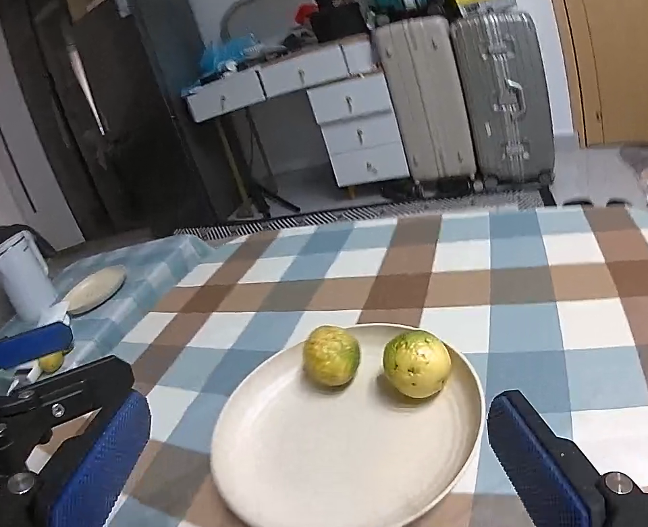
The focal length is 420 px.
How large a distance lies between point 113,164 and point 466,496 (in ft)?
8.743

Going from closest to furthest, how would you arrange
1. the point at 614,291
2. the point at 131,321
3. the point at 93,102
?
1. the point at 614,291
2. the point at 131,321
3. the point at 93,102

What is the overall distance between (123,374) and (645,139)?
8.322 ft

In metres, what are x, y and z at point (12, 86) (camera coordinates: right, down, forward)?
(-2.294, -1.349, 2.215)

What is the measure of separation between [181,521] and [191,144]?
80.80 inches

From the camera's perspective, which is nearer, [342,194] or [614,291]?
[614,291]

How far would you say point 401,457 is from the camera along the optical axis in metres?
0.258

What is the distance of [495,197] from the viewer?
1.623 metres

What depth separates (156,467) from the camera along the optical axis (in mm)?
305

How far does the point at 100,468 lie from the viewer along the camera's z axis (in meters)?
0.077

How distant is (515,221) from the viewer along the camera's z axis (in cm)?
49.2

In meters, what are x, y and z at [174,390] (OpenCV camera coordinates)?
(-0.154, 0.130, 0.393)

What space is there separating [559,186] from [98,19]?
8.038ft

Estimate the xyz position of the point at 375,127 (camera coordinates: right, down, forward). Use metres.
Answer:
(0.225, -0.592, 1.728)

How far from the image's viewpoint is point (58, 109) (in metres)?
2.227

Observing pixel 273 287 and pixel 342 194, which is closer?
pixel 273 287

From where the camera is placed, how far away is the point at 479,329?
35.0cm

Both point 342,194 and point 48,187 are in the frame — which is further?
point 48,187

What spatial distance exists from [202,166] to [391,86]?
108.4cm

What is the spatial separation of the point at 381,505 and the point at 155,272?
0.860m

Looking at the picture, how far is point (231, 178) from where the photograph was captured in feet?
7.598

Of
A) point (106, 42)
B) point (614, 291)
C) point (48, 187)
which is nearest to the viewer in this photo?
point (614, 291)

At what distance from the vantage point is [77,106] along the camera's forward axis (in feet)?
7.111
